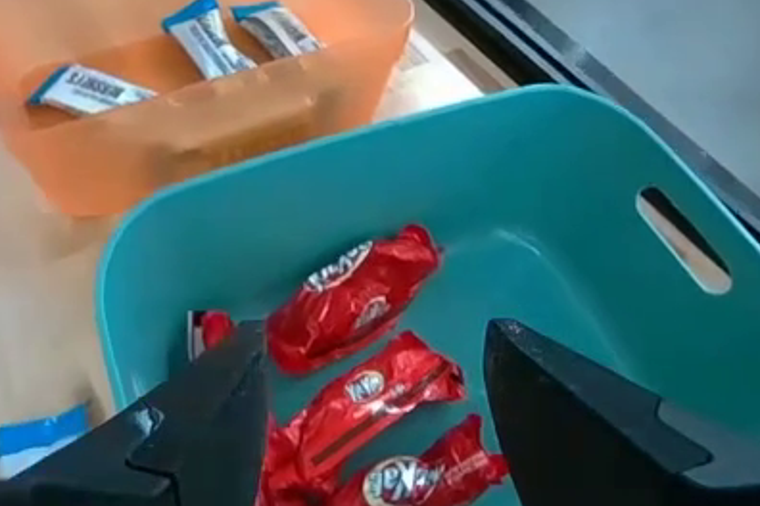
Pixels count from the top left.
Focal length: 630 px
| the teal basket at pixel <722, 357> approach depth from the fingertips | 9.5 cm |
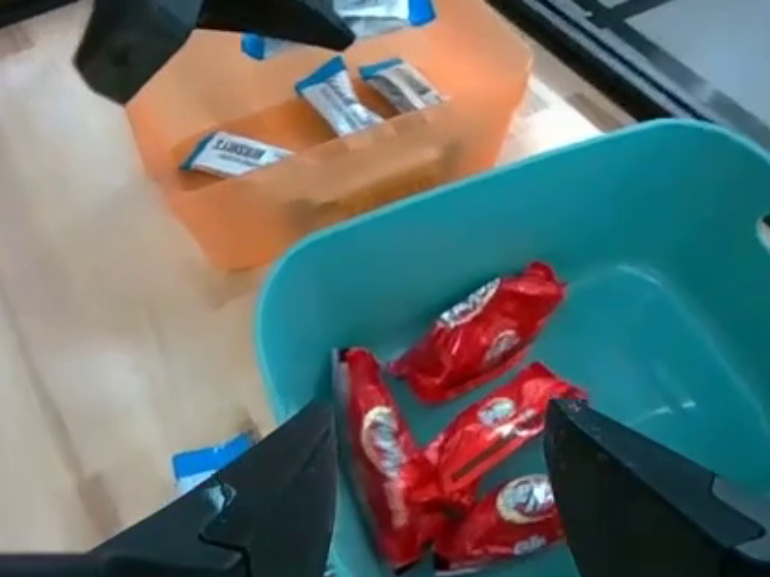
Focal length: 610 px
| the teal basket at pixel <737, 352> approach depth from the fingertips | 14.7 cm |
